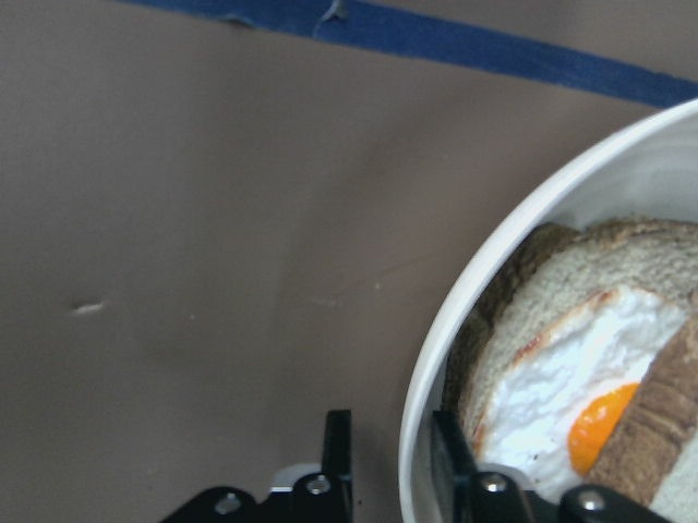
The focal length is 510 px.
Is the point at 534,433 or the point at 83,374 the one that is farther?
the point at 534,433

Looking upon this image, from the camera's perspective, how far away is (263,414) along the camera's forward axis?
0.506 feet

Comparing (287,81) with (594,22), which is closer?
(287,81)

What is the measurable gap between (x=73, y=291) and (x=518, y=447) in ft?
0.45

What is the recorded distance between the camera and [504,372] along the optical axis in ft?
0.50

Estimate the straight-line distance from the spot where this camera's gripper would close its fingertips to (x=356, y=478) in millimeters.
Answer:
27

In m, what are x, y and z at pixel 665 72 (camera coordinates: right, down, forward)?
(0.098, -0.060, 0.158)

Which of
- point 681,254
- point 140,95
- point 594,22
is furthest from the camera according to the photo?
point 681,254

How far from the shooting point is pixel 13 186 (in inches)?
4.31

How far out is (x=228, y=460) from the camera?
0.16 metres

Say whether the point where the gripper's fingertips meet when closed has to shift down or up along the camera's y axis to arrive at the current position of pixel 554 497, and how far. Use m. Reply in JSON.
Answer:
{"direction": "down", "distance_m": 0.022}

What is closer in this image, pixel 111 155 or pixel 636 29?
pixel 111 155

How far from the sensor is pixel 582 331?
154 millimetres

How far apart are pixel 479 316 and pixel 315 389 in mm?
55

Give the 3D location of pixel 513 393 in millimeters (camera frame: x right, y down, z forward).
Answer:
(49, 40, 154)

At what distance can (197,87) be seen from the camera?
115 millimetres

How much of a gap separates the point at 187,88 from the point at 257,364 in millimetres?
77

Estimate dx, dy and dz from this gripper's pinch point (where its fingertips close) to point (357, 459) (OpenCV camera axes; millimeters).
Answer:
(-11, 10, 14)

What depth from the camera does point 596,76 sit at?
0.15 meters

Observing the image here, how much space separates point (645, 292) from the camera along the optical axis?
159 mm

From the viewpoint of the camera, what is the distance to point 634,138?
0.14m

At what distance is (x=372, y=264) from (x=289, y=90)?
0.174 feet

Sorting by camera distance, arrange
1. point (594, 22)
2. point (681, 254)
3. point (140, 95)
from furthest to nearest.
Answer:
point (681, 254) → point (594, 22) → point (140, 95)

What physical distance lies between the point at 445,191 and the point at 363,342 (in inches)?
2.05

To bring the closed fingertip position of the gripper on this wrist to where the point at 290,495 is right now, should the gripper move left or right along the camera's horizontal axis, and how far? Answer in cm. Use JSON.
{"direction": "left", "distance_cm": 2.6}

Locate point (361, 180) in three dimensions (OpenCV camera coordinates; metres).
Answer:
(0.003, -0.022, 0.136)
